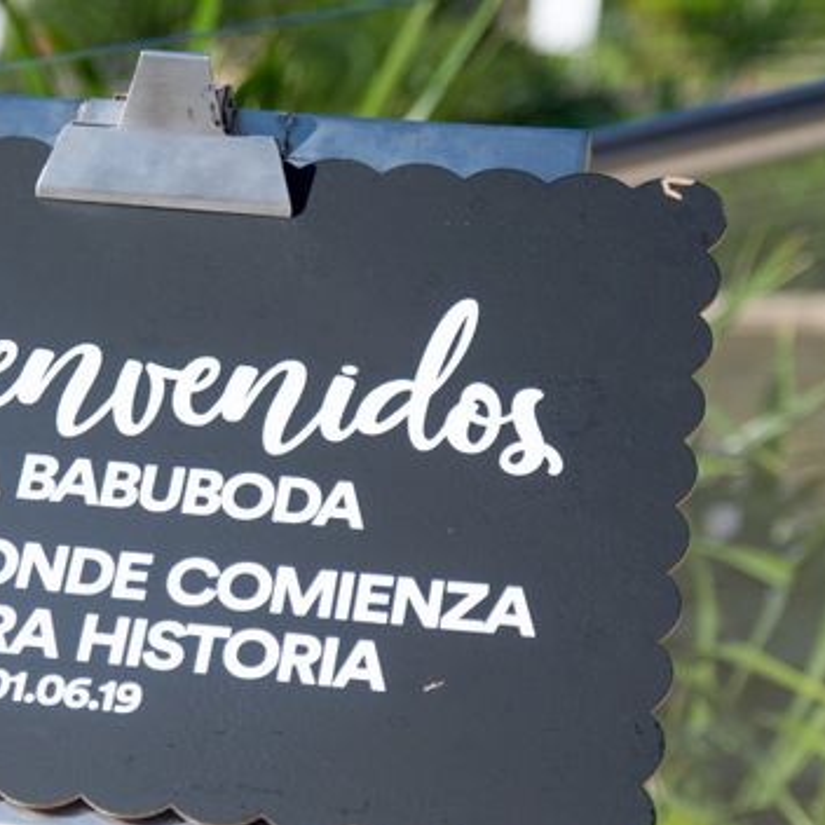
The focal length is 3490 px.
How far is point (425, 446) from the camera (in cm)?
168.1
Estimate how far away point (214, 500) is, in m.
1.69
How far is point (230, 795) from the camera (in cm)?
162.7
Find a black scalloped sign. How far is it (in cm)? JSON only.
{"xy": [132, 491], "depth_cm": 169.7}
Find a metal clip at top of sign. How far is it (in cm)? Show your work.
Location: (167, 148)
Edge pixels: (57, 139), (280, 158)
Apparent size = √((280 − 57)² + (158 − 139)²) = 224 px
Real size ≈ 11.2 cm
Distance from the camera = focal length × real size ÷ apparent size = 3490 × 11.2 ÷ 224 = 174.5 cm
